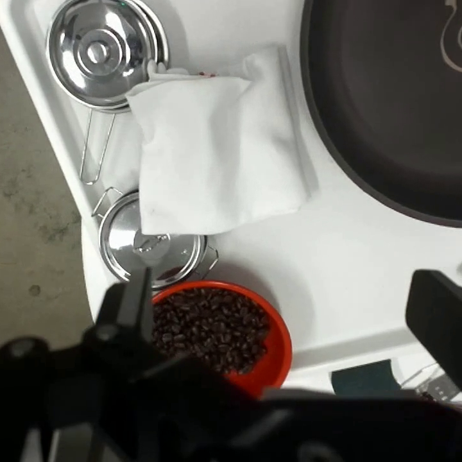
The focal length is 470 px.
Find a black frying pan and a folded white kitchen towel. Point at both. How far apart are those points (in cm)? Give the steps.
Black frying pan: pixel (452, 115), depth ≈ 41.9 cm
Folded white kitchen towel: pixel (221, 151), depth ≈ 40.3 cm
Gap in the image plane ≈ 21.0 cm
Depth gap = 41.9 - 40.3 = 1.6 cm
Total distance = √(gap in the image plane² + depth gap²) = √(21.0² + 1.6²) = 21.1 cm
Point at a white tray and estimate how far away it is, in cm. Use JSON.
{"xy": [349, 279], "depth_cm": 49.7}
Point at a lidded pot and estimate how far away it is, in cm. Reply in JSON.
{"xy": [127, 239], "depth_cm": 45.4}
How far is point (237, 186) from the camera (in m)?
0.426
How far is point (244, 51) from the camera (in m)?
0.423
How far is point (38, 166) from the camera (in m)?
1.283
